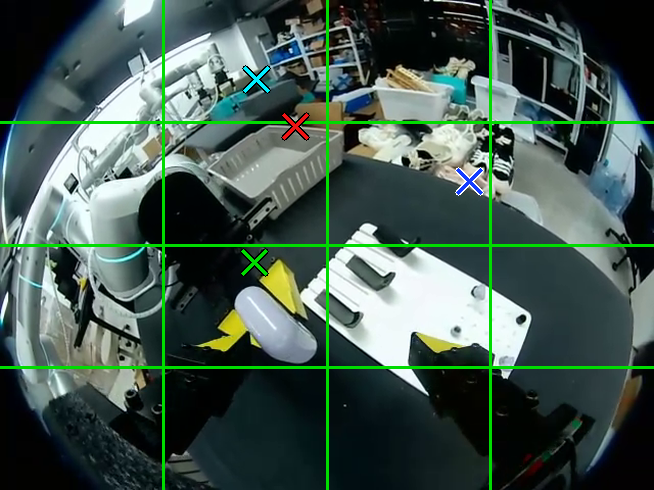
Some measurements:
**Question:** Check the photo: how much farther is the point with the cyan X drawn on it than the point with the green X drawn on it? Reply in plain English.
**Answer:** The point with the cyan X drawn on it is farther by 220.0 centimetres.

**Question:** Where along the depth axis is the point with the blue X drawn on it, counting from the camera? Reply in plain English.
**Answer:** I'd say 55.7 centimetres.

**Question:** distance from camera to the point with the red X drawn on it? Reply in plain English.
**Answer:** Estimated at 128.7 centimetres.

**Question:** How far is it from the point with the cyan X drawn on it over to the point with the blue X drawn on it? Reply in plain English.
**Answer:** That's roughly 352.2 centimetres.

